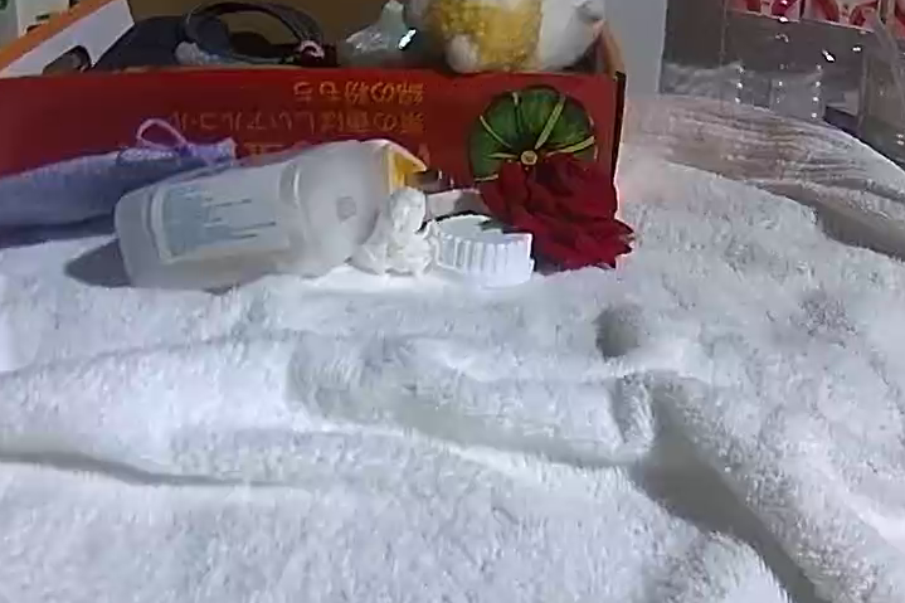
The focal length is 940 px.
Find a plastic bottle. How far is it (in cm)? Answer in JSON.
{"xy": [259, 214], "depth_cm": 31.3}
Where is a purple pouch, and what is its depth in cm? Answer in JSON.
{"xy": [69, 184], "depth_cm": 36.9}
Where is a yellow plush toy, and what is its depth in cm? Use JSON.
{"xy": [496, 16], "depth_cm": 36.9}
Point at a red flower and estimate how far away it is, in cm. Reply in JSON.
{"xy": [560, 202], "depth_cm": 35.1}
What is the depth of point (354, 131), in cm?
41.2
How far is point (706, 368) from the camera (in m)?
0.26
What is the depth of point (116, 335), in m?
0.29
